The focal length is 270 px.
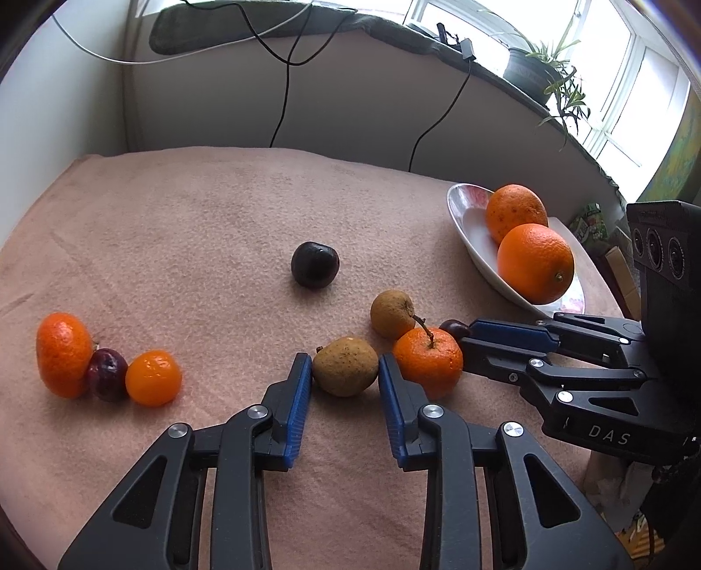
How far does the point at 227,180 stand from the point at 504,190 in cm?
25.9

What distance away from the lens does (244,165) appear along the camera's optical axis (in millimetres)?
219

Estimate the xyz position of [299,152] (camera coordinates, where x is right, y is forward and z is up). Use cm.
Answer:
(-4.9, 26.0, 14.9)

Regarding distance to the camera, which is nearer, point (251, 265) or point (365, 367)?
point (365, 367)

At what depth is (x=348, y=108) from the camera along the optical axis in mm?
341

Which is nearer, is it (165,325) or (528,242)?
(165,325)

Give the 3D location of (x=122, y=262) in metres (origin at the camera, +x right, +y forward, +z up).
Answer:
(-0.145, 0.129, 0.019)

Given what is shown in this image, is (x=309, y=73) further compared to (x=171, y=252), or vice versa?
(x=309, y=73)

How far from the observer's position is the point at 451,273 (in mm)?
199

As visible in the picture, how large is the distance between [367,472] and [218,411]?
0.071 metres

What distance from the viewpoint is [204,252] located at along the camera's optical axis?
0.500ft

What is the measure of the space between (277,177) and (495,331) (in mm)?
207

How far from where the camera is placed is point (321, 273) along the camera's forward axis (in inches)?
5.93

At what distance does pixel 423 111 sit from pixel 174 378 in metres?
0.470

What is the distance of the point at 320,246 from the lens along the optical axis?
0.151 m

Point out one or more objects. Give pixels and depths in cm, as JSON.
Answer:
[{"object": "table", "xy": [183, 227], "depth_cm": 15.9}]

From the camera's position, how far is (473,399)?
0.438 feet

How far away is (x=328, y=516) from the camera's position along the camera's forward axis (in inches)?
3.25
